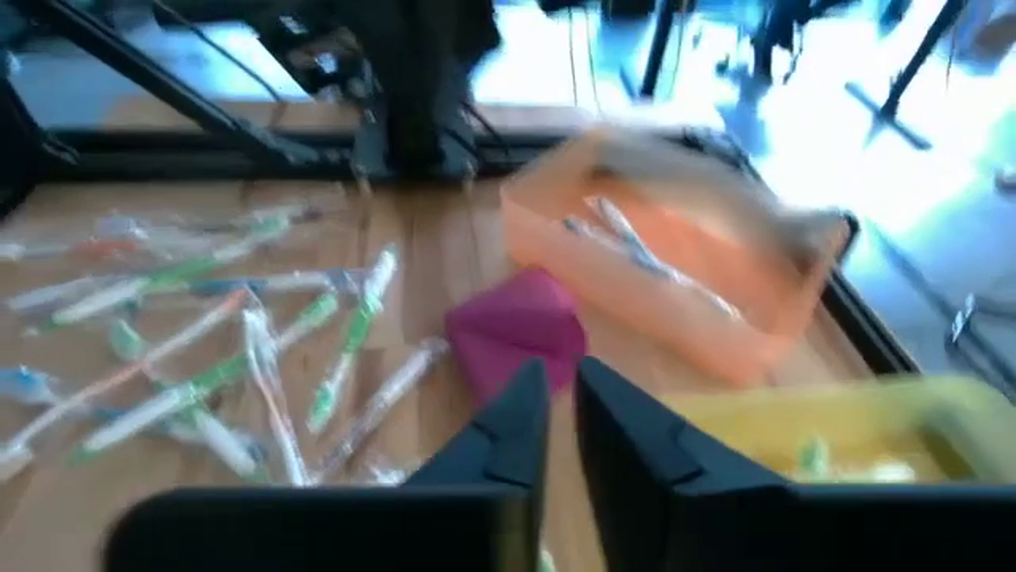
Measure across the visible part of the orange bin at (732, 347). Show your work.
Physical size: about 26.0 cm
Edges: (520, 171), (812, 314)
Size in pixels = sqrt((812 - 520)^2 + (314 - 171)^2) = 325 px
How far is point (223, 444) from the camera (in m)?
0.314
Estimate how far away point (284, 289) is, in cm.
41.6
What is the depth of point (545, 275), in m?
0.432
